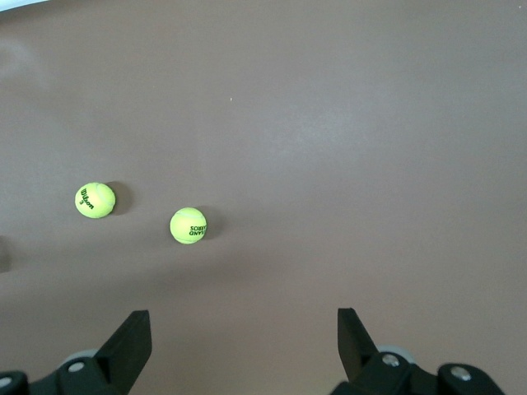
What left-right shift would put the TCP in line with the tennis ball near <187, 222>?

0.129 m left

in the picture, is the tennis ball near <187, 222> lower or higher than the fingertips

higher

